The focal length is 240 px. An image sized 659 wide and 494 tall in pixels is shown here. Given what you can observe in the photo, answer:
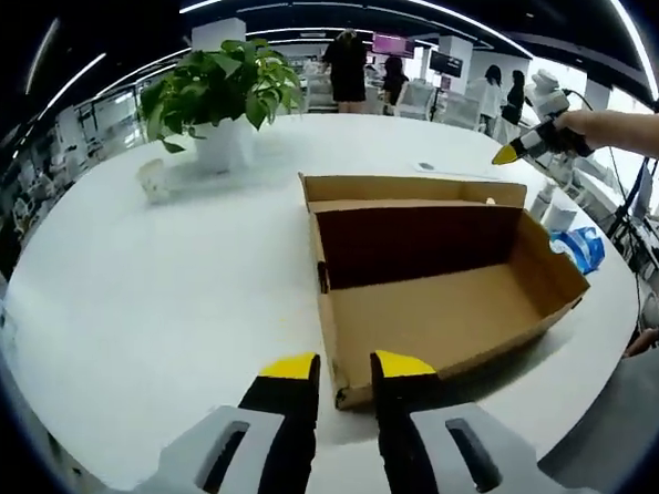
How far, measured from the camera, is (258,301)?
0.244 metres

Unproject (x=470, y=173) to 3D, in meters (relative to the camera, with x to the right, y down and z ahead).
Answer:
(0.371, -0.200, 0.520)

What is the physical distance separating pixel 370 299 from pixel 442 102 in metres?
3.412

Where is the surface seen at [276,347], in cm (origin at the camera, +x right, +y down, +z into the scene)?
(-5.3, 9.6, 20.8)

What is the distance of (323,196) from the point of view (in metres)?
0.356

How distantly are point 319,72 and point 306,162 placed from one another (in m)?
2.754

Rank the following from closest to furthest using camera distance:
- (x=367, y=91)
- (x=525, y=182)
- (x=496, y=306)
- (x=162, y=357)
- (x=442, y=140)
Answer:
1. (x=162, y=357)
2. (x=496, y=306)
3. (x=525, y=182)
4. (x=442, y=140)
5. (x=367, y=91)

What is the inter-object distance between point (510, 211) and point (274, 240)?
32.4 cm

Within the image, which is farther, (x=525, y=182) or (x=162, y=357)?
(x=525, y=182)

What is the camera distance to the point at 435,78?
2.792m

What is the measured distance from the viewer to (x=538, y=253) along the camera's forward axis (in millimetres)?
214

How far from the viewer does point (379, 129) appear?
756 millimetres

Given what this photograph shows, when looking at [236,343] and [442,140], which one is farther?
[442,140]

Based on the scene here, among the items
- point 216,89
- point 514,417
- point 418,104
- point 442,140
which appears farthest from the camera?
point 418,104

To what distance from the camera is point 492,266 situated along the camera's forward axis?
0.908 ft

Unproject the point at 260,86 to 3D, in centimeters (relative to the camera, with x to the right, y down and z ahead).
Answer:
(-14.9, -32.9, 38.7)

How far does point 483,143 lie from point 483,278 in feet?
2.869

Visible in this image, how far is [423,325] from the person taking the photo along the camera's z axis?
0.722 feet

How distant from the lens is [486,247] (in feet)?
0.892

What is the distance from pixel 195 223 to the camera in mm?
346

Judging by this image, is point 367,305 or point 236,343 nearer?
point 236,343

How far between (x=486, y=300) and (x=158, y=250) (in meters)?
0.473

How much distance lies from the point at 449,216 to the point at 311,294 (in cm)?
17.4
